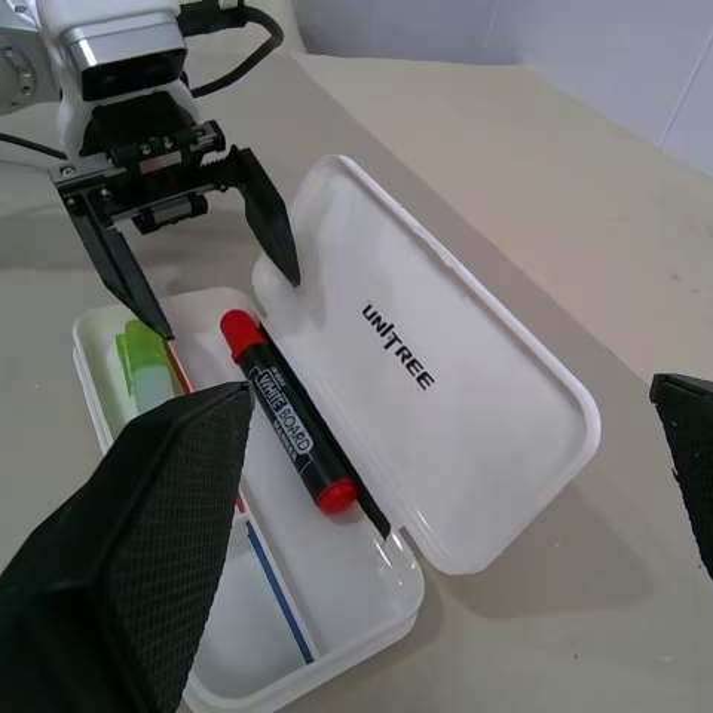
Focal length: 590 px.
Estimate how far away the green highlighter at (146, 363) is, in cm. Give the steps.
Real size ≈ 1.9 cm
Edges: (123, 370), (166, 359)
Apparent size = √((166 − 123)² + (370 − 359)²) = 44 px
Depth = focal length × real size ÷ apparent size = 590 × 1.9 ÷ 44 = 25.5 cm
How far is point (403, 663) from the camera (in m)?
0.200
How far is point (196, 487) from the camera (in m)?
0.077
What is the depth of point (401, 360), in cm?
24.8
